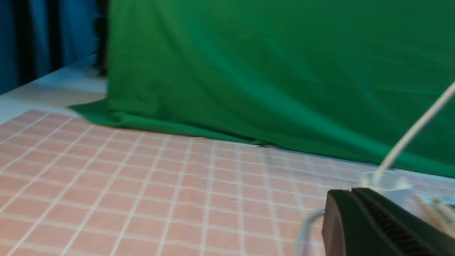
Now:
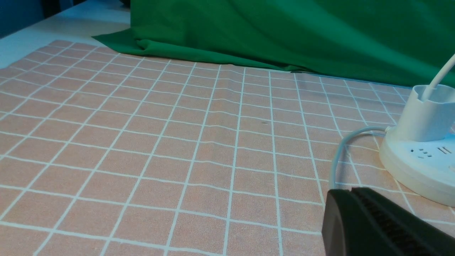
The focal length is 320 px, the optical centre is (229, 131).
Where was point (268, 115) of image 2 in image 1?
[235, 192]
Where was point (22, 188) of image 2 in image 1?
out of view
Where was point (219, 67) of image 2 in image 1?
[190, 139]
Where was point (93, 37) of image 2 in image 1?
[68, 106]
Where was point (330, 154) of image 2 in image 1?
[293, 234]
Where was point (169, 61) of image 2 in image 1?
[142, 133]
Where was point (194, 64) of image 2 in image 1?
[167, 137]
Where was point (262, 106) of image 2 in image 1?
[231, 182]
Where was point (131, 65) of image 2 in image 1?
[105, 137]
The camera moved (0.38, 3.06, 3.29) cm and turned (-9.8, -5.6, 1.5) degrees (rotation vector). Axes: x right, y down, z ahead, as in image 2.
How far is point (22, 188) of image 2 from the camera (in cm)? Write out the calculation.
Match in image 1: out of view, so can't triangulate
Depth by eye ≈ 30.6 cm
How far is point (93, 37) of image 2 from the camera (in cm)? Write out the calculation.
Match in image 1: (68, 106)
Lens distortion: small
Corrected for the turn = (68, 106) rotated by (9.8, 5.6, -1.5) degrees = (101, 56)
Parallax in y = 56 - 37 = 19 px
Pixels from centre = 56 - 131 = -75 px
Depth = (focal length × move down - pixels from centre × move ahead) / parallax = (320 × 3.06 - (-75) × 3.29) / 19 = (979.2 - (-246.75)) / 19 = 1225.95 / 19 = 64.5 cm
